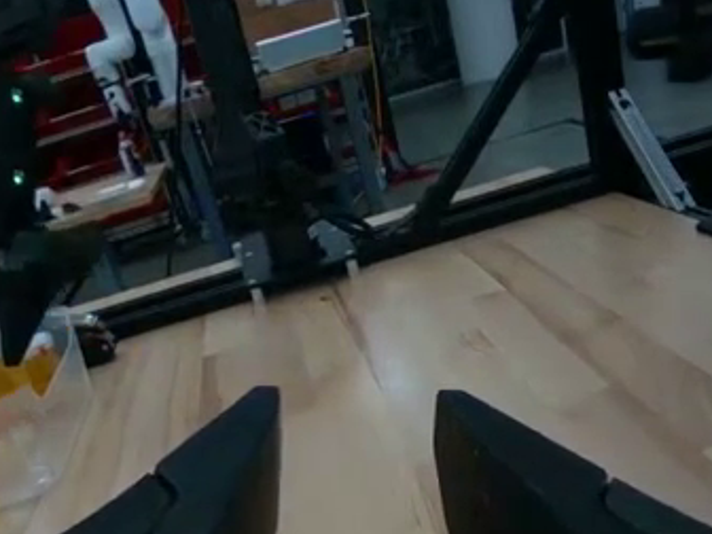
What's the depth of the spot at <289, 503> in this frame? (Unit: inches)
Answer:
15.8
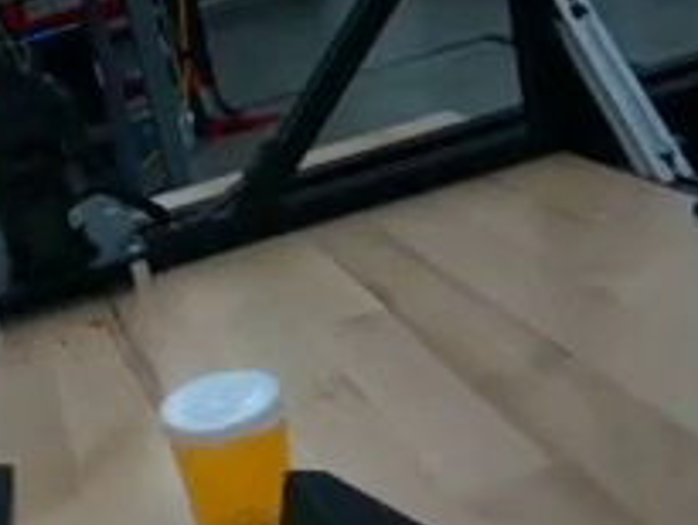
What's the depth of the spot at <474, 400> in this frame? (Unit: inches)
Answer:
20.6
